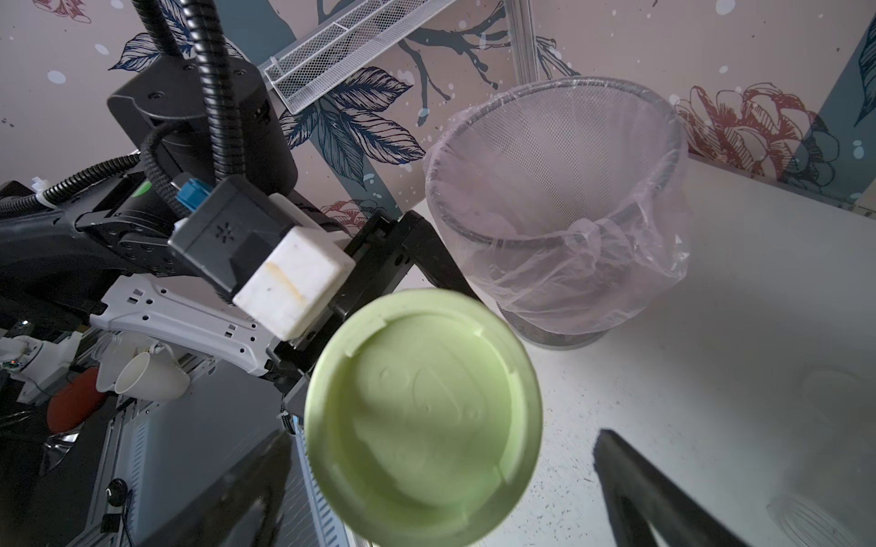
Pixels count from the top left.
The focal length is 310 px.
Operator: Suppose you drive the end effector forward by 3.1 centimetres. Would you still come up short of the pale green lid? Answer yes or no.
Robot: No
